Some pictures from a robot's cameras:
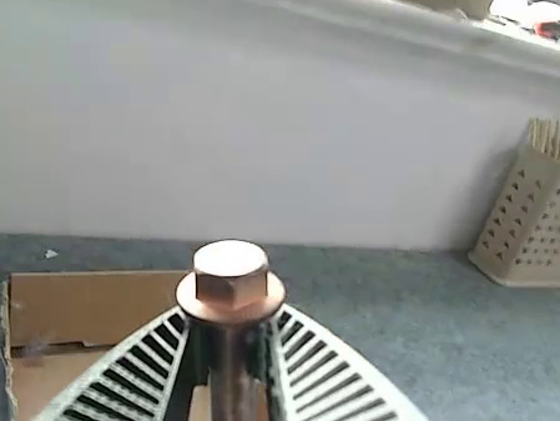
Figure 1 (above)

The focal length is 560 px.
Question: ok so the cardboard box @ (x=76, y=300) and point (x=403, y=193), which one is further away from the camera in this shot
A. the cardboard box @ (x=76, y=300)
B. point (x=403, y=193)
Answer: B

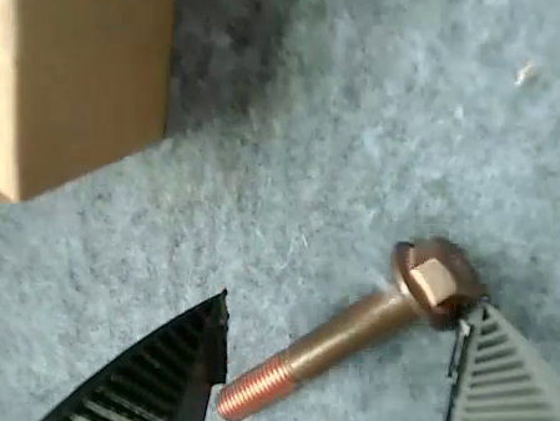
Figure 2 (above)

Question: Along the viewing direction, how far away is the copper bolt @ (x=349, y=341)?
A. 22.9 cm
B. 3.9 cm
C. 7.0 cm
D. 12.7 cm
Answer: D

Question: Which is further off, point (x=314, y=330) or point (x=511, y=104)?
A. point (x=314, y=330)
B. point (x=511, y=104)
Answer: A

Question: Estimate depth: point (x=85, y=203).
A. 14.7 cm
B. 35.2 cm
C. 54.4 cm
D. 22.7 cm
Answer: A

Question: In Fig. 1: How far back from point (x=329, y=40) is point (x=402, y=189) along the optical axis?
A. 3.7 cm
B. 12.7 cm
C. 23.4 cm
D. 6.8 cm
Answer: B

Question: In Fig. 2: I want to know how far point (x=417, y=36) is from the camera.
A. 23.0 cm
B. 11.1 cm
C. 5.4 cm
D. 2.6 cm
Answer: B

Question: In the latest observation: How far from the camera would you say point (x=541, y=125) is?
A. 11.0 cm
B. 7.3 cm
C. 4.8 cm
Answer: A

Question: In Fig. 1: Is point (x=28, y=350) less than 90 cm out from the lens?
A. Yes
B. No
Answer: A

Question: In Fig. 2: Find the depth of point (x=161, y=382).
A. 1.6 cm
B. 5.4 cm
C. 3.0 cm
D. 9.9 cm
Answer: D

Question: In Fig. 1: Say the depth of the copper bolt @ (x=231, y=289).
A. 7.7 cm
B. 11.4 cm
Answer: B

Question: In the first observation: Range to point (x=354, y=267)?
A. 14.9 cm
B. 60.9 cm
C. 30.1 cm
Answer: B

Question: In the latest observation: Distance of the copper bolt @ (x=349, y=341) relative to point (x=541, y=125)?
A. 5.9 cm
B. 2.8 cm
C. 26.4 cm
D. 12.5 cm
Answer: A

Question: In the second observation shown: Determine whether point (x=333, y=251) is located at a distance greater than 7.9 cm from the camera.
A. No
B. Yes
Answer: B

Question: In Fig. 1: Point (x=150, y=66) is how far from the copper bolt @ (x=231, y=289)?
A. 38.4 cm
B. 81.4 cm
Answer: A

